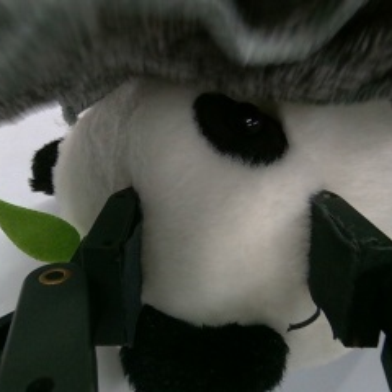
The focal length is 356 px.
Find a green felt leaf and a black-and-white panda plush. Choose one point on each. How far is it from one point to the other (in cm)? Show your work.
Green felt leaf: pixel (36, 229), depth ≈ 12.8 cm
Black-and-white panda plush: pixel (229, 214), depth ≈ 8.8 cm
Difference across the image ≈ 6.6 cm
Depth difference = 12.8 - 8.8 = 4.0 cm
Distance = √(difference across the image² + depth difference²) = √(6.6² + 4.0²) = 7.7 cm
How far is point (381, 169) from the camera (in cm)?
9.3
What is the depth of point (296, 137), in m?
0.092
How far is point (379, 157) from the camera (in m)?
0.093
